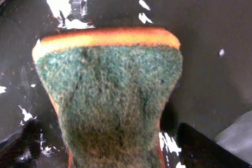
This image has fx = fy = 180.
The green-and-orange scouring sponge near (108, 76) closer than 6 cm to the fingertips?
Yep
